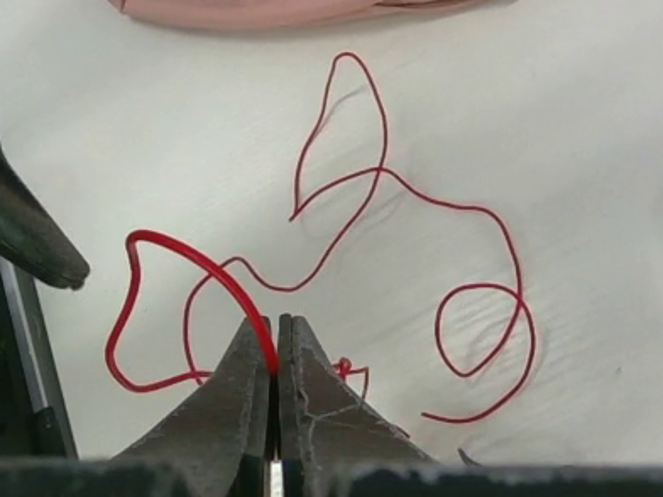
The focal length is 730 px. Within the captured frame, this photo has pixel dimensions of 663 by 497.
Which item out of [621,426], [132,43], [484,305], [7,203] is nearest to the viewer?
[7,203]

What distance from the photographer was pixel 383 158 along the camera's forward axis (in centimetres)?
38.2

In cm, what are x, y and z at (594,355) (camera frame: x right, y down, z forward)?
(11.2, 4.6, 32.2)

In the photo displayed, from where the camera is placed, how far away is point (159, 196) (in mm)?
424

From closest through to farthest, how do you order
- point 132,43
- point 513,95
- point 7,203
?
1. point 7,203
2. point 513,95
3. point 132,43

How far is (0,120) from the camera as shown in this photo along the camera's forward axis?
48.8cm

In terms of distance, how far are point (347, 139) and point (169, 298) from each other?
131mm

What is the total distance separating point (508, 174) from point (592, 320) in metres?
0.079

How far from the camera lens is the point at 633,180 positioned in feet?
1.107

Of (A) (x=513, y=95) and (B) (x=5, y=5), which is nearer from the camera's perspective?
(A) (x=513, y=95)

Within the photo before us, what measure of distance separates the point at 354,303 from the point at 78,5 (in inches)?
11.70

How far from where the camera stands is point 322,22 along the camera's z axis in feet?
1.355

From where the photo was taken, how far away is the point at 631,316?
32.2 centimetres

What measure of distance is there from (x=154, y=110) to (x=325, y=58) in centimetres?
11.2

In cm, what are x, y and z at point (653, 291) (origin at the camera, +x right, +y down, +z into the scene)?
(13.7, 1.8, 32.2)

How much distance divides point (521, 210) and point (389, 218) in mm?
64

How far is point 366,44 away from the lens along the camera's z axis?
1.326ft

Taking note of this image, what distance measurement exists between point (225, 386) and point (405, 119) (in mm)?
300

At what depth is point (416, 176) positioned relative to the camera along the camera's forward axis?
37.3cm

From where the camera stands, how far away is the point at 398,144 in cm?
38.2

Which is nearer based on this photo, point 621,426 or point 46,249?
point 46,249

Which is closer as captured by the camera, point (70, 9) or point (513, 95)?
point (513, 95)

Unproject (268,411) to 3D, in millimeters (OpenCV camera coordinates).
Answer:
(-9, 21, 96)
